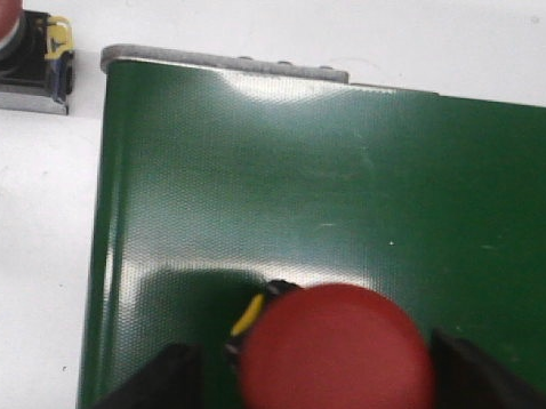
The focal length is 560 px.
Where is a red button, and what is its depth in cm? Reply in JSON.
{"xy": [338, 377], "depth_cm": 10.7}
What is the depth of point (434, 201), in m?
0.193
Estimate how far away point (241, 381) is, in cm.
11.3
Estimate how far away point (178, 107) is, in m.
0.182
